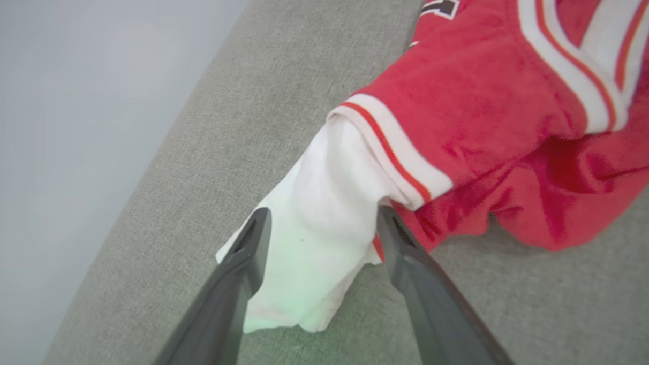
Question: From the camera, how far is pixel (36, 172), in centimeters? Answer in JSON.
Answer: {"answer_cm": 24.5}

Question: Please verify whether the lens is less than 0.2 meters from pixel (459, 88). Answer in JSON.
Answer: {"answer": true}

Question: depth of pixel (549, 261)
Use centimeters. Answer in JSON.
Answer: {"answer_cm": 11.6}

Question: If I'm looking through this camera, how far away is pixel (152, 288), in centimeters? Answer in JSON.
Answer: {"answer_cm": 18.0}

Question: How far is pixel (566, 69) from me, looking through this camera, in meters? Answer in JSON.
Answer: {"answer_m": 0.111}

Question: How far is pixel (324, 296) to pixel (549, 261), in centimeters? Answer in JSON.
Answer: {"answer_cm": 10.5}

